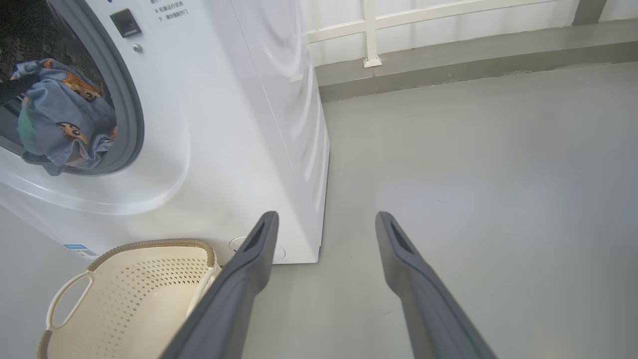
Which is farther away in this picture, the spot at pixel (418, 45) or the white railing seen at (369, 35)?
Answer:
spot at pixel (418, 45)
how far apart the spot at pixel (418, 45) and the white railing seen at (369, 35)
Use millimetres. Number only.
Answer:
294
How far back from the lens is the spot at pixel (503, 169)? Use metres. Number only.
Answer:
0.580
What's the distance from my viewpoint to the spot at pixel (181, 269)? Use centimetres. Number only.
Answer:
50.2
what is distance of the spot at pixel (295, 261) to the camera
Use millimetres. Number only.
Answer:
490
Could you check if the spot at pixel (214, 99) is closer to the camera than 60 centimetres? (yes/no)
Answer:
yes
